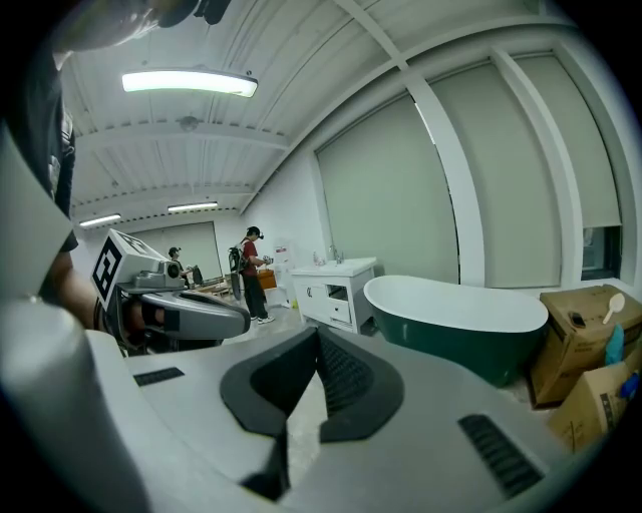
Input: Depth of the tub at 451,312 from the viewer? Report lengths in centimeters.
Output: 96.2 cm
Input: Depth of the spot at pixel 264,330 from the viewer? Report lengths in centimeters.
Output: 201.7 cm
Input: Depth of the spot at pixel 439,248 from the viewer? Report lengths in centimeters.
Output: 122.4 cm
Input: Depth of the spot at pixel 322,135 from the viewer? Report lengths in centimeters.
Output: 182.1 cm
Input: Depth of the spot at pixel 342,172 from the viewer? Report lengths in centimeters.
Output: 189.8 cm
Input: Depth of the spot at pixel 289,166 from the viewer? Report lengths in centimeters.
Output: 250.3 cm
